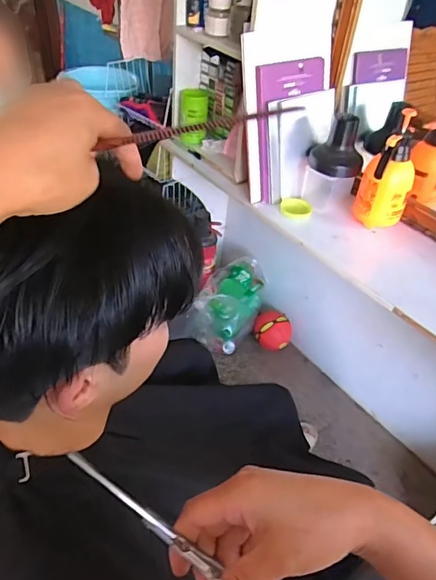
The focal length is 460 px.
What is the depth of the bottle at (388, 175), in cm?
121.6
